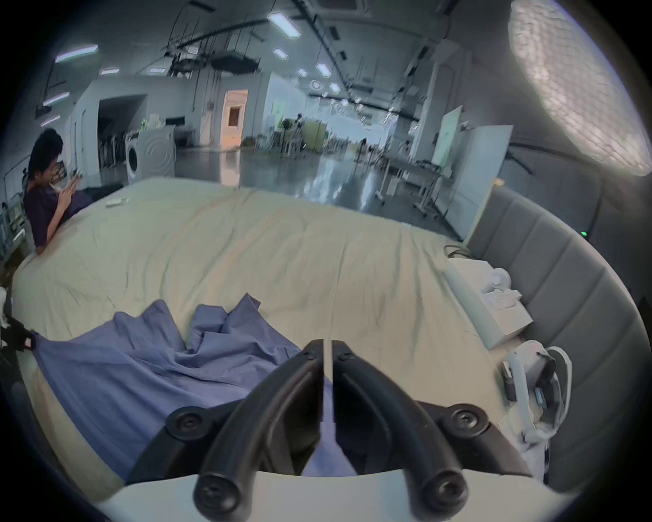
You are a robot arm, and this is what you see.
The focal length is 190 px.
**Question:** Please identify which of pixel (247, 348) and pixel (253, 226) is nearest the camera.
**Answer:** pixel (247, 348)

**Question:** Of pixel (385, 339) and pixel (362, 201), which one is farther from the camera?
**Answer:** pixel (362, 201)

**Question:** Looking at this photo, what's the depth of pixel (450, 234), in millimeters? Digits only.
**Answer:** 2439

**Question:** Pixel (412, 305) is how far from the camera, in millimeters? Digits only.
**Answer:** 406

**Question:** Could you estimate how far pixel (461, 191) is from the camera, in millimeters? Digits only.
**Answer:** 2481

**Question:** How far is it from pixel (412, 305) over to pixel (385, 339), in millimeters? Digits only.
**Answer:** 129

